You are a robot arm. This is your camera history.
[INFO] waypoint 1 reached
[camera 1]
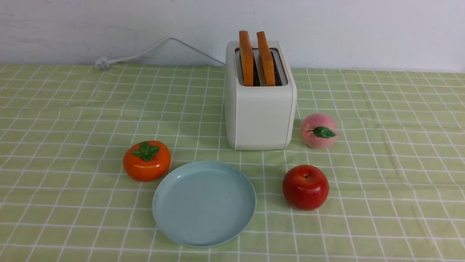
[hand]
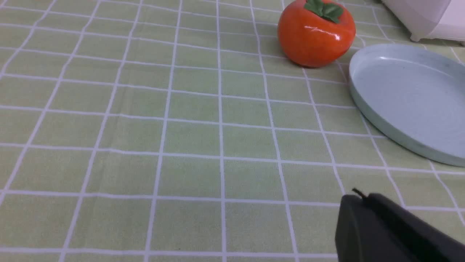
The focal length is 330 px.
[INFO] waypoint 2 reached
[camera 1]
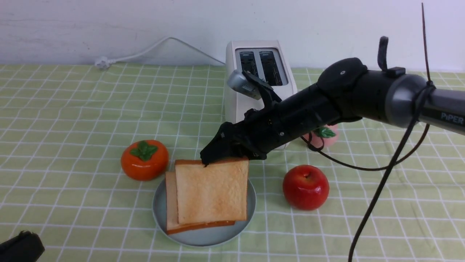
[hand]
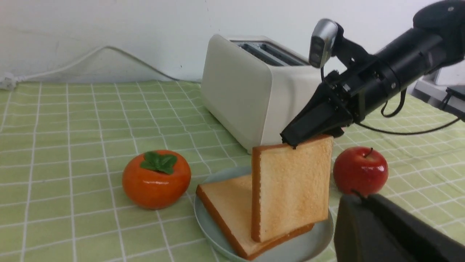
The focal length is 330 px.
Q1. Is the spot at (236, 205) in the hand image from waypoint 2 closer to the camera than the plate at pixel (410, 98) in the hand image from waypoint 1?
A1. Nope

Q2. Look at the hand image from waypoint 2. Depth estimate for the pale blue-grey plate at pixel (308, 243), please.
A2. 42.1 cm

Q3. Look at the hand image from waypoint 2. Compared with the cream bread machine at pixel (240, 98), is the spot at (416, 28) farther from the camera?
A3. Nope

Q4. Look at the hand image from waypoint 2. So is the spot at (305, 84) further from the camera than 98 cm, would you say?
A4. Nope

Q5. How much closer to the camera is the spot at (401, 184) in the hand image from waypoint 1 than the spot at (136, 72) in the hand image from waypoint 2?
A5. 50.8 cm

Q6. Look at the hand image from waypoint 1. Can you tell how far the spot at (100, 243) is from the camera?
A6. 19.5 cm

